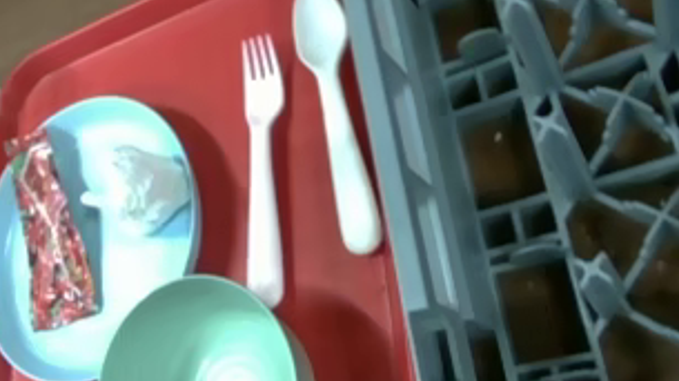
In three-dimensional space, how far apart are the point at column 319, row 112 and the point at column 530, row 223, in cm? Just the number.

13.4

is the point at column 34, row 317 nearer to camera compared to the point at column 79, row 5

Yes.

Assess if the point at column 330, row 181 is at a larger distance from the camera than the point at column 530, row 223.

Yes.

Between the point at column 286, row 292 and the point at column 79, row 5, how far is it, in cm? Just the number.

29.3

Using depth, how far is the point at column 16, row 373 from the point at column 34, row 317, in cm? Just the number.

4.3

